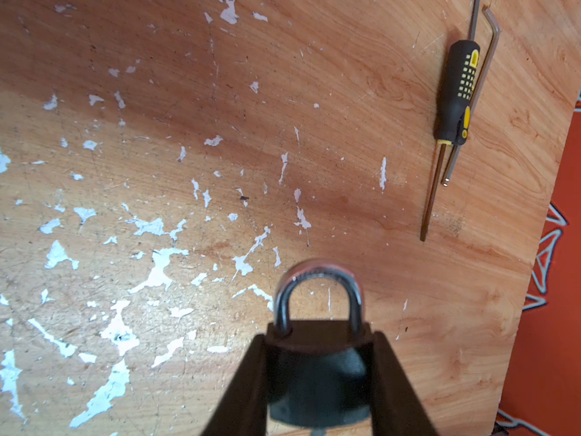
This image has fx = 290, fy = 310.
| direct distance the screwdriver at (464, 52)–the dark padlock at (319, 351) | 11.6 inches |
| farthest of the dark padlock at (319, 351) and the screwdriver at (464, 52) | The screwdriver |
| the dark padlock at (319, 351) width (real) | 1.2 inches |
